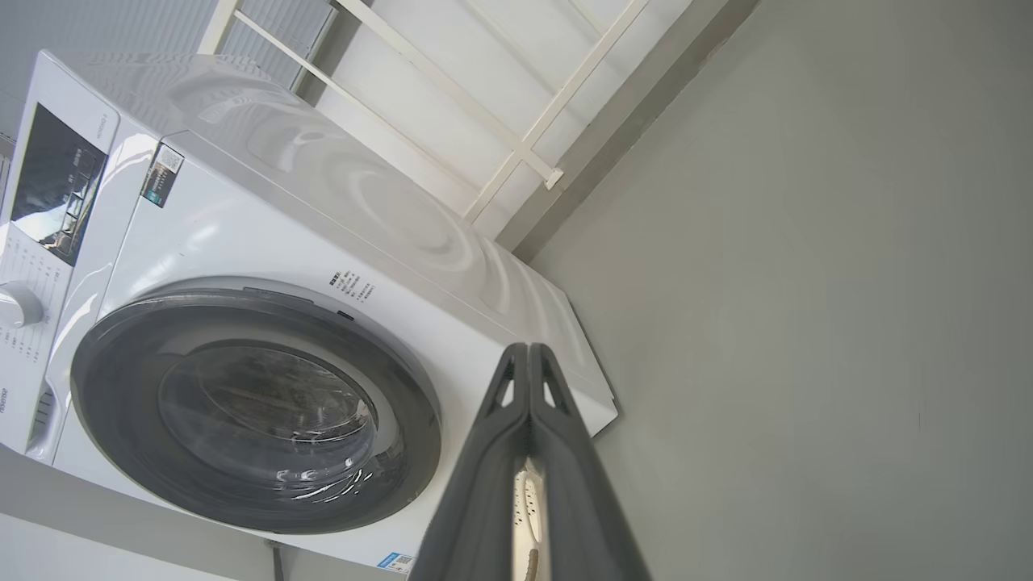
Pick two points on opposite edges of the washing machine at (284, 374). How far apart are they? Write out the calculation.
Actual size ≈ 63.4 cm
Edge pixels: (238, 527), (355, 140)
Size in the image = sqrt((355 - 238)^2 + (527 - 140)^2) = 404 px
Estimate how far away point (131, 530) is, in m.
1.338
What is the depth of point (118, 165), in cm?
37.2
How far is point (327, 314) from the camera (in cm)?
43.5
